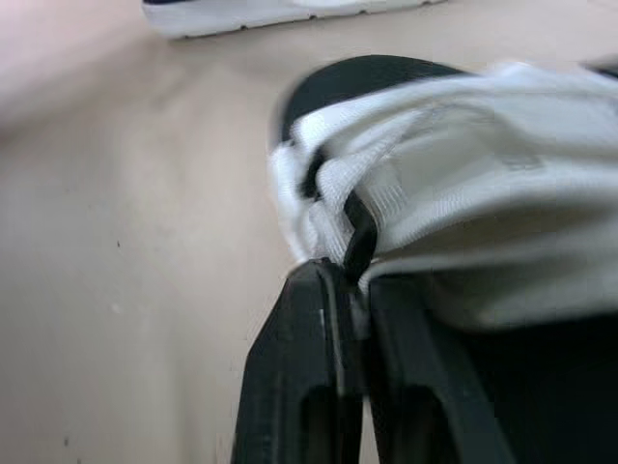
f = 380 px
Q: Camera distance of the spot at (317, 317) in centimeters? Digits only.
A: 6.6
Q: Camera distance of the spot at (326, 117) in centimeters? Digits only.
A: 9.8
Q: Camera distance of the spot at (212, 190) in centimeters? Digits only.
A: 17.8
Q: Camera distance of the spot at (490, 313) in centimeters? Digits only.
A: 7.5
Q: Camera distance of the spot at (146, 209) in centimeters? Digits only.
A: 18.2
Q: Camera distance of the spot at (224, 214) in centimeters? Digits only.
A: 16.7
